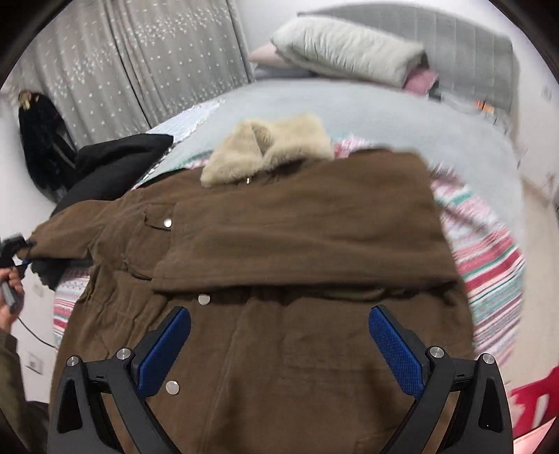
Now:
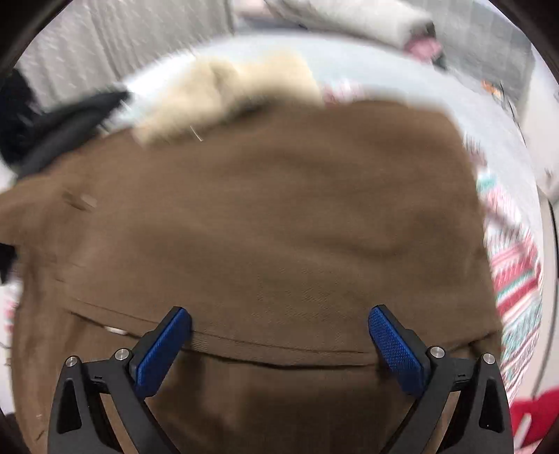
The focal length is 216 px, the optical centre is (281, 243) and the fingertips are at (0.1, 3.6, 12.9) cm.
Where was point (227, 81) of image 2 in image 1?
[265, 139]
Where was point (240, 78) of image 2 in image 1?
[275, 138]
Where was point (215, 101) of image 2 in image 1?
[257, 153]
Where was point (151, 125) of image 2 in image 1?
[213, 172]
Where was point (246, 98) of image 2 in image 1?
[282, 154]
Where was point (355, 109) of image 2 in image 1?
[353, 158]
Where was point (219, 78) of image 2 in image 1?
[258, 136]
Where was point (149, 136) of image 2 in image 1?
[211, 179]
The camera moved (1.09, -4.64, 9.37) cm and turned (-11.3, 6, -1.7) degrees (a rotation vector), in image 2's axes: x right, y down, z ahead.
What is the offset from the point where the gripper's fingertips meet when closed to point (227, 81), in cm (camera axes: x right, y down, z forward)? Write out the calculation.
In image 1: (265, 139)
Lens distortion: too large to triangulate
Depth: about 18.9 cm
Right of the camera: about -6.1 cm
Down from the camera: about -18.5 cm
From the fingertips = (right, down, depth) - fingertips = (-6.1, -18.5, 18.9) - (0.1, 3.6, 12.9) = (-6.2, -22.1, 6.0) cm
Between the fingers? no
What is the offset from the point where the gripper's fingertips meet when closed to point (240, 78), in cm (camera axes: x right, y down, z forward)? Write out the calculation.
In image 1: (275, 138)
Lens distortion: too large to triangulate
Depth: about 18.8 cm
Right of the camera: about -4.6 cm
Down from the camera: about -18.6 cm
From the fingertips = (right, down, depth) - fingertips = (-4.6, -18.6, 18.8) - (0.1, 3.6, 12.9) = (-4.7, -22.2, 5.9) cm
Between the fingers? no
